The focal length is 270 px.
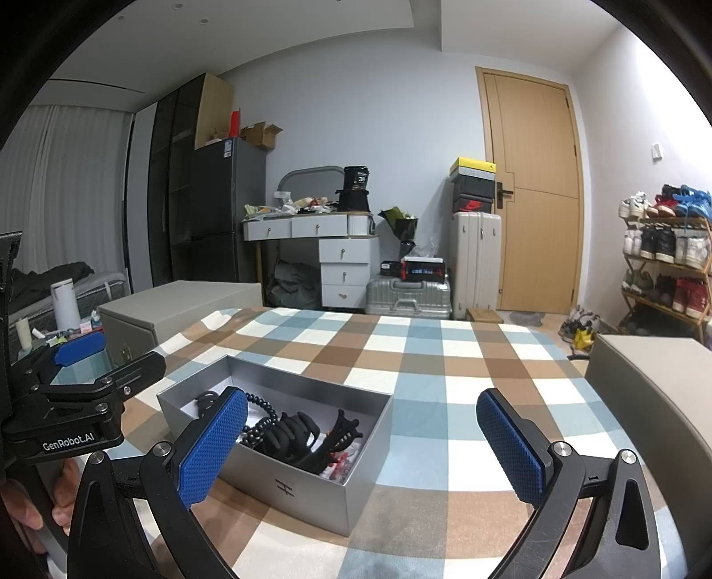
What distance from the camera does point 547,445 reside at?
0.063 meters

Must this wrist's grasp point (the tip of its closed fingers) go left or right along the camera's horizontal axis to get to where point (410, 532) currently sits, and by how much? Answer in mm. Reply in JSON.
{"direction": "right", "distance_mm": 31}

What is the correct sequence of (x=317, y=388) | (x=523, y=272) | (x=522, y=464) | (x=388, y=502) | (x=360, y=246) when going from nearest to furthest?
(x=522, y=464), (x=388, y=502), (x=317, y=388), (x=360, y=246), (x=523, y=272)

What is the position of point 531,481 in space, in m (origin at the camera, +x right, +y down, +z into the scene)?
(0.049, 0.050, 0.057)

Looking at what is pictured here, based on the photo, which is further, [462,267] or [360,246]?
[360,246]

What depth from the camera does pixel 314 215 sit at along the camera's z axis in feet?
5.617

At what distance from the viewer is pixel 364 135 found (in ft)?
6.236

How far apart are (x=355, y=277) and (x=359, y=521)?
1.672 metres

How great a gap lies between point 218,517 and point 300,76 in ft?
9.529

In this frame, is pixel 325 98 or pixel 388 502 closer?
pixel 388 502

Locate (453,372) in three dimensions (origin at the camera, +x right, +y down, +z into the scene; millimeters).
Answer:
(124, 86, 358)

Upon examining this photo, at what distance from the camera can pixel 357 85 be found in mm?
1770

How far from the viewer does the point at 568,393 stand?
27.4 cm

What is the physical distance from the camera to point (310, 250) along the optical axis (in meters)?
2.207

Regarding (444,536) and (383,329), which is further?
(383,329)

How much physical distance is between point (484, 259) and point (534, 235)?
0.774 m

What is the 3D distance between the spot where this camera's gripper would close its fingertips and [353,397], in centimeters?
9.5

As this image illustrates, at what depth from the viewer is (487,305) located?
1592mm

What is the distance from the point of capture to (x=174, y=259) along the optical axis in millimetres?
2119

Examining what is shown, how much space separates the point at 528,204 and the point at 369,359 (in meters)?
2.102

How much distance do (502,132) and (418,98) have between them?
729 millimetres

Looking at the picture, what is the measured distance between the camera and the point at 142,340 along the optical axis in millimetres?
428

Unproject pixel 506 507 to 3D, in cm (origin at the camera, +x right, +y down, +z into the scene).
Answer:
(10.8, 14.9, 14.6)

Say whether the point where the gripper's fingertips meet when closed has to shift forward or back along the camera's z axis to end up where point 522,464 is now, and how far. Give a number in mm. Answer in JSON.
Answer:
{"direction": "back", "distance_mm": 65}

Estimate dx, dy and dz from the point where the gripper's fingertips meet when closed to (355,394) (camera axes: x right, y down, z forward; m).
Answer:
(-0.008, 0.033, 0.087)

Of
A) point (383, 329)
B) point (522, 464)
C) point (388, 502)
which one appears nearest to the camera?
point (522, 464)

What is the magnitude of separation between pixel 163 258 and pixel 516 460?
2.971 metres
